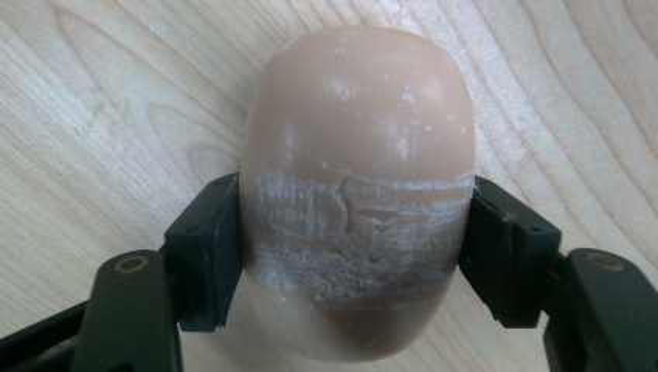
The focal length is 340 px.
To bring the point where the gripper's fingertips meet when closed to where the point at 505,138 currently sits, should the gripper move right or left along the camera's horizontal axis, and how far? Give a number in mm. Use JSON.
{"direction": "right", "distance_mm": 42}

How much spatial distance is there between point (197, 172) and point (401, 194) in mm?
61

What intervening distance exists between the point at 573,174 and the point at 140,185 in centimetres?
13.0

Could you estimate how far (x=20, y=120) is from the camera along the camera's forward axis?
0.307 ft

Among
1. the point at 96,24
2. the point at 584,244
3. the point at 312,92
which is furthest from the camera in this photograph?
the point at 584,244

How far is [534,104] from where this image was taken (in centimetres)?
9.4

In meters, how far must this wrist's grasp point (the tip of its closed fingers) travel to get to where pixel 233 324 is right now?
0.060

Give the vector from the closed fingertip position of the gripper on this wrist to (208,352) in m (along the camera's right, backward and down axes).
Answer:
(-0.052, -0.009, 0.054)

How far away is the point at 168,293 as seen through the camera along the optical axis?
0.061m

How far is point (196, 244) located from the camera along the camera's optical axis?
0.215 feet

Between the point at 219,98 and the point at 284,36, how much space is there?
0.95 inches

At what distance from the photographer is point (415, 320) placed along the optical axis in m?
0.081

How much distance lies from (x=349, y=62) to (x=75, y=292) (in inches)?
4.61

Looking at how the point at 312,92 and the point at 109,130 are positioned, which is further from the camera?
the point at 109,130

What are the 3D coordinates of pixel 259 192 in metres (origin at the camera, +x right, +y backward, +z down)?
(-0.015, -0.074, 0.002)

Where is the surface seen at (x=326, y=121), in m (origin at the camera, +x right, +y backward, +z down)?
(0.000, -0.065, -0.012)

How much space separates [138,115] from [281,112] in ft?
0.165

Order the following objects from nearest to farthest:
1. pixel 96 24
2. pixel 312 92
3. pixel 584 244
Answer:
pixel 312 92 < pixel 96 24 < pixel 584 244

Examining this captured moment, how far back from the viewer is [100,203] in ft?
0.334

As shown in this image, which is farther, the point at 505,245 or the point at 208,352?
the point at 208,352

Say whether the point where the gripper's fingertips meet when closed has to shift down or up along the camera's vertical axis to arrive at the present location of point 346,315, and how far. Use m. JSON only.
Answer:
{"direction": "down", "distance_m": 0.024}

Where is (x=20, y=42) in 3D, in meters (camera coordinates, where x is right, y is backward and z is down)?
(-0.080, -0.088, -0.037)

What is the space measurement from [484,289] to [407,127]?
45 mm

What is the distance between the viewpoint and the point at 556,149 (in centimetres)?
9.9

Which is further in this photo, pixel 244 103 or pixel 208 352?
pixel 208 352

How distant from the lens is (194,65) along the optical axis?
9.0cm

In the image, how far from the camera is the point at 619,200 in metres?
0.104
